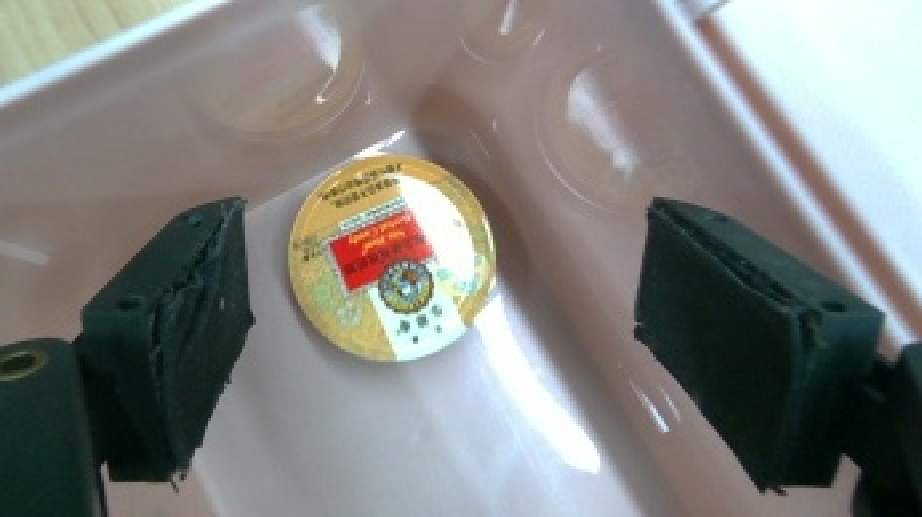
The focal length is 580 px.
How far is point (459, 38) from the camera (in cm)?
16.9
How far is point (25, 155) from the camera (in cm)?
11.1
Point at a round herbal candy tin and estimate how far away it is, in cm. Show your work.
Pixel: (393, 254)
Endpoints: (391, 155), (391, 361)
Size in the image = 361 − 155 = 206 px
Real size ≈ 6.8 cm
Depth = focal length × real size / size in the image = 580 × 6.8 / 206 = 19.1 cm
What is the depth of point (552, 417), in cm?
21.0
